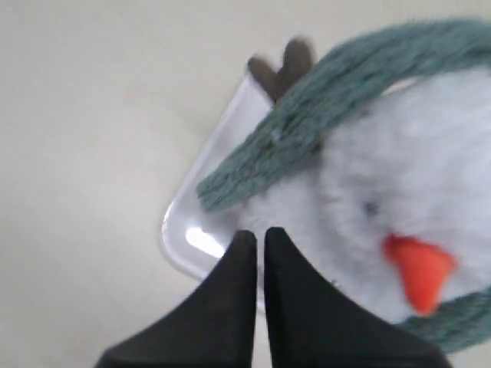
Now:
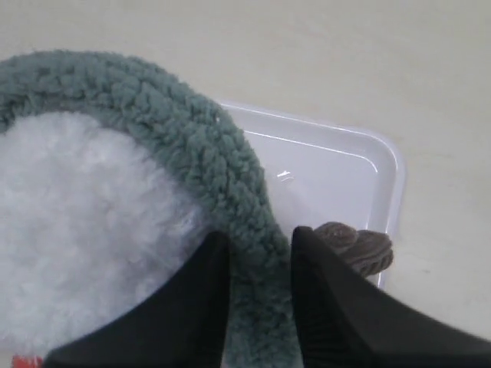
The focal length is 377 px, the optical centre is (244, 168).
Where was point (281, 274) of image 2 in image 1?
moved
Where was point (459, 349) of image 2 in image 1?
on the gripper
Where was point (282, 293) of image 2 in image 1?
moved
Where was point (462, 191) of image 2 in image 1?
out of view
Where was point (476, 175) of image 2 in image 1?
out of view
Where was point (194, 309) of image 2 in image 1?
on the gripper
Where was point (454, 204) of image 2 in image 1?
out of view
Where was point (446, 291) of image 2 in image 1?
out of view
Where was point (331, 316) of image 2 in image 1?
on the gripper
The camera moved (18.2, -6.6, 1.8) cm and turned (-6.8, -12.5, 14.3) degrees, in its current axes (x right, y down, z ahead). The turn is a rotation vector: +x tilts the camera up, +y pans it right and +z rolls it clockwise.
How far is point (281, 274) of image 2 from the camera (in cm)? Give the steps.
In image 1: it moved, so can't triangulate
Depth ≈ 11.6 cm
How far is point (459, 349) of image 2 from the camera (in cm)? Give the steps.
In image 1: it moves with the camera, so can't triangulate
Depth ≈ 5.3 cm
